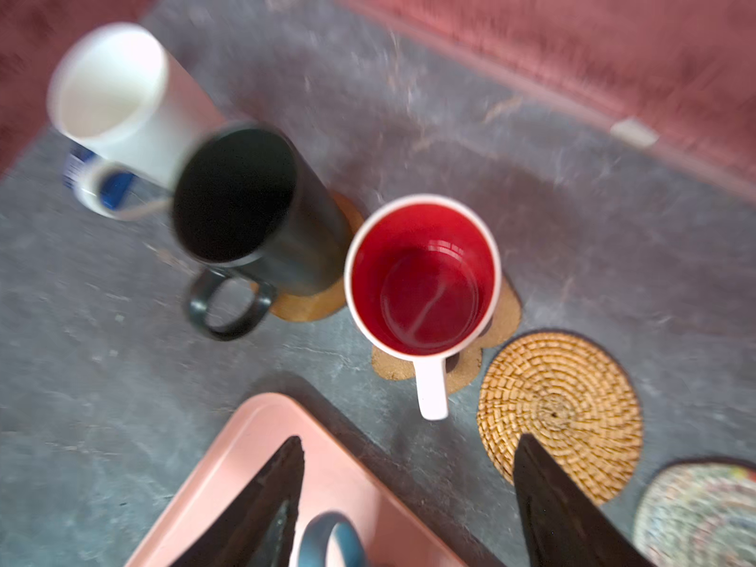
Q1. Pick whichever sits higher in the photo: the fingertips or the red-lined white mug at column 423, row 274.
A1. The red-lined white mug at column 423, row 274 is higher in the photo.

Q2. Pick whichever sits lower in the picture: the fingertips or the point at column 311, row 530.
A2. The point at column 311, row 530 is lower in the picture.

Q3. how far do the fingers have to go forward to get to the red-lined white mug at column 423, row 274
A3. 6.3in along the approach axis.

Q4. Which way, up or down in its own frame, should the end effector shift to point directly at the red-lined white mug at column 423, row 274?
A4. Shift down.

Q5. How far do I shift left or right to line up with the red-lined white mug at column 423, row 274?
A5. About 0.7in right.

